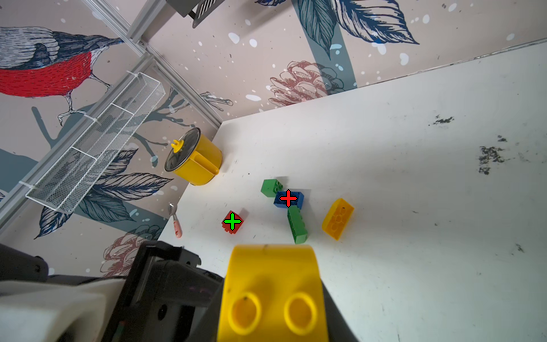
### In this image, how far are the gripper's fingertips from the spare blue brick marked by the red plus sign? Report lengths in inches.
13.3 inches.

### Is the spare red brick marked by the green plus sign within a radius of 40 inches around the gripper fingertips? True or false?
True.

